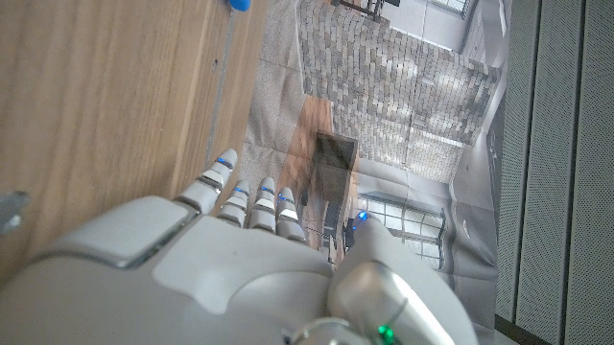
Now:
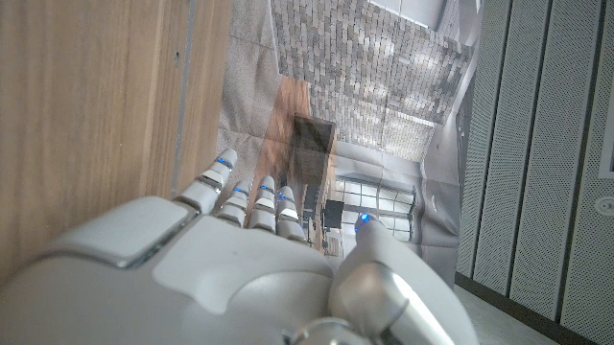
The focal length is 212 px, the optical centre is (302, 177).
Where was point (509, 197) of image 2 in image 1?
[554, 230]
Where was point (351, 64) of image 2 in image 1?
[374, 85]
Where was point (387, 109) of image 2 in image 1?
[411, 128]
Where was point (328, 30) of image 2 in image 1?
[351, 53]
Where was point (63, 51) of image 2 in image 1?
[127, 30]
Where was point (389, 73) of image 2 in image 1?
[412, 93]
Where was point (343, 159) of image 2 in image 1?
[366, 177]
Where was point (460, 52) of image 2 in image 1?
[487, 73]
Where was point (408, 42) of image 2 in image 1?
[431, 64]
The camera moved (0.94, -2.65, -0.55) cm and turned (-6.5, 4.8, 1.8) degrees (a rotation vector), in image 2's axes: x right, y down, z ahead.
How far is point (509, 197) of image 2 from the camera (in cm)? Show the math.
Match in image 1: (554, 230)
Lens distortion: small
Corrected for the turn = (554, 230) rotated by (6.5, -4.8, -1.8) degrees = (512, 195)
Parallax in x = 512 - 509 = 3 px, too small to triangulate
Estimated depth ≈ 122.0 cm
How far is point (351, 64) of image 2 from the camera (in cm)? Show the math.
Match in image 1: (374, 85)
Lens distortion: small, but non-square pixels can throw off triangulation
Estimated depth ≈ 63.3 cm
